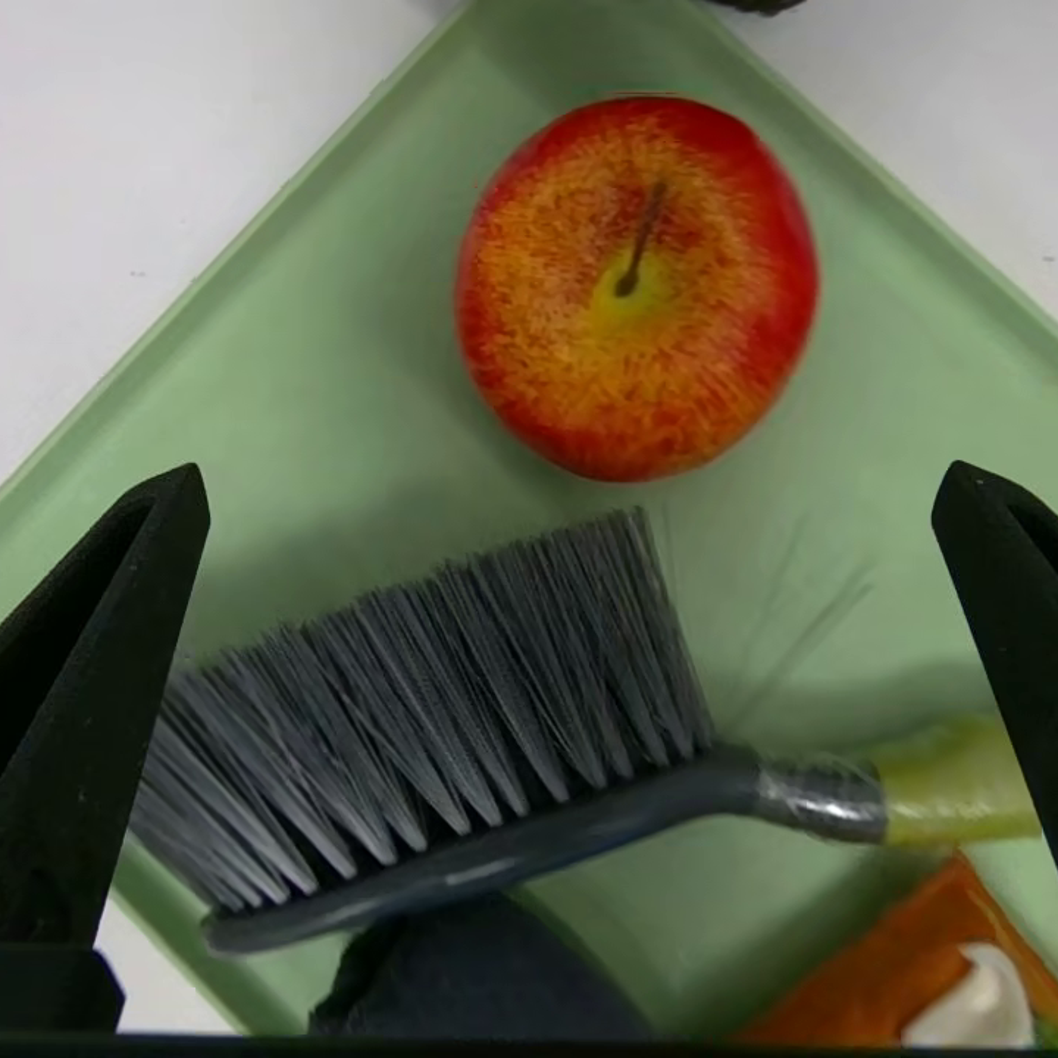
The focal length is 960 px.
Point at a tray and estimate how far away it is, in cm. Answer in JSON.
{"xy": [291, 384], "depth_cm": 25.8}
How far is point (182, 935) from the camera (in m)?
0.25
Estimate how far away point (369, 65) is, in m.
0.26
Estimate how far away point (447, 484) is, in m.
0.25
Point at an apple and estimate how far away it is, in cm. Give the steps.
Position in the image: (637, 254)
Edge pixels: (502, 419), (769, 152)
Apparent span = √((769 - 502)² + (419 - 152)²) = 378 px
Actual span ≈ 7.4 cm
Distance = focal length × actual span / apparent span = 960 × 7.4 / 378 = 18.8 cm
